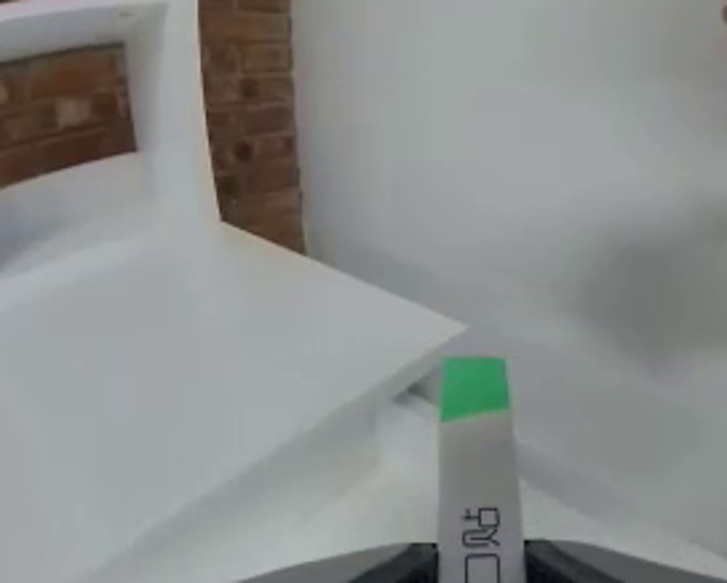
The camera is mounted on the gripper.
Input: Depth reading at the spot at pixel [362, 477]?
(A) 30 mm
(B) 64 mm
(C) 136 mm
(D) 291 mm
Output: D
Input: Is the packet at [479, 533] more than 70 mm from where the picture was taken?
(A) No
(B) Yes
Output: B
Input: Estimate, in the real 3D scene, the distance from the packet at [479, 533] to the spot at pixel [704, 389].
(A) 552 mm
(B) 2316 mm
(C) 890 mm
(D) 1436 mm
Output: A
